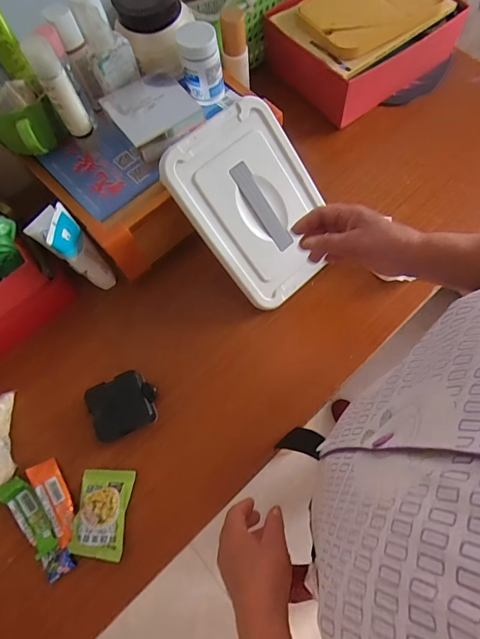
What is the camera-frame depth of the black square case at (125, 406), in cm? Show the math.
Edges: (90, 419), (156, 389)
Physical span across the line of sight ~ 9.4 cm
Span in the image = sqrt((156 - 90)**2 + (419 - 389)**2) = 72 px
Focal length ~ 400 px
Distance = focal length * physical span / span in the image = 400 * 9.4 / 72 = 52.2 cm
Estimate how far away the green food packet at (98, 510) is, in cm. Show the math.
Edges: (110, 469), (92, 559)
Physical span across the line of sight ~ 10.9 cm
Span in the image = sqrt((110 - 92)**2 + (559 - 469)**2) = 92 px
Distance = focal length * physical span / span in the image = 400 * 10.9 / 92 = 47.4 cm
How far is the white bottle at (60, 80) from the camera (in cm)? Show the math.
Edges: (29, 35), (84, 137)
Physical span across the line of sight ~ 13.6 cm
Span in the image = sqrt((84 - 29)**2 + (137 - 35)**2) = 116 px
Distance = focal length * physical span / span in the image = 400 * 13.6 / 116 = 46.9 cm
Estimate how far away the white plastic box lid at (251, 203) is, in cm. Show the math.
Edges: (201, 125), (312, 279)
Physical span across the line of sight ~ 25.7 cm
Span in the image = sqrt((312 - 201)**2 + (279 - 125)**2) = 190 px
Distance = focal length * physical span / span in the image = 400 * 25.7 / 190 = 54.1 cm
